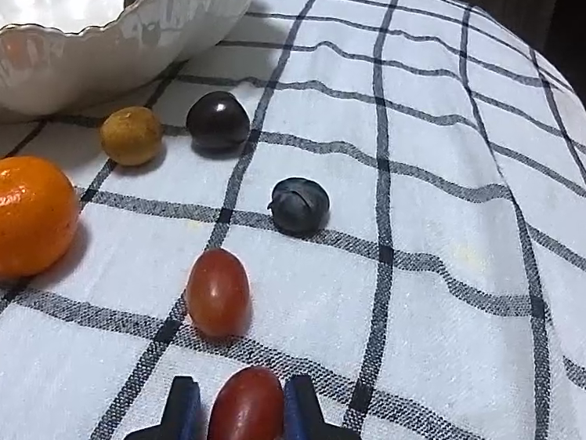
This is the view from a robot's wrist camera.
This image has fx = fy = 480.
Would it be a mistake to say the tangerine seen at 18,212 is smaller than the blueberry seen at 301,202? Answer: yes
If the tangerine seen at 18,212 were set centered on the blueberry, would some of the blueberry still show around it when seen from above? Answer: no
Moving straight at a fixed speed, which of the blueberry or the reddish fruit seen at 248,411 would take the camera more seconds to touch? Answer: the blueberry
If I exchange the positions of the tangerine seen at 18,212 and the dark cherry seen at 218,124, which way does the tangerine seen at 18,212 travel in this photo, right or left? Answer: right
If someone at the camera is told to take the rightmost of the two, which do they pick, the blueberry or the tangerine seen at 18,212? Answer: the blueberry
